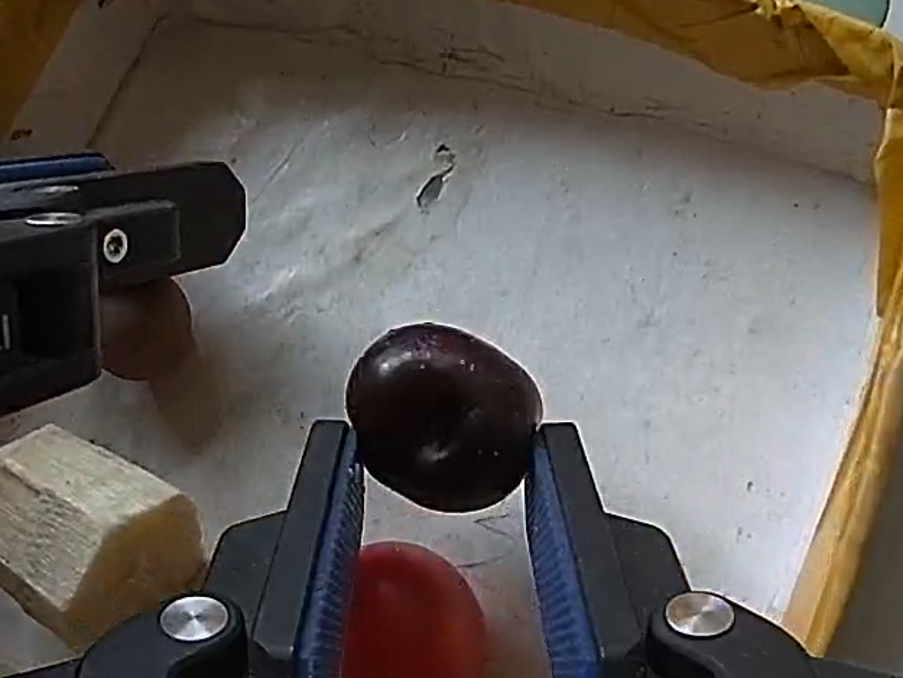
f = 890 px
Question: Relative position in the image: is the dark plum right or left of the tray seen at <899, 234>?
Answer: left

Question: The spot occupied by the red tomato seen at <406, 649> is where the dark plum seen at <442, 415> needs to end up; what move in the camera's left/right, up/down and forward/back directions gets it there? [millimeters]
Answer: left by 5, down by 35 and back by 0

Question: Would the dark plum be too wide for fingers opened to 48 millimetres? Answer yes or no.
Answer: No.

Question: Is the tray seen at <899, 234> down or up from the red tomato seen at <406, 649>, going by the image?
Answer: up

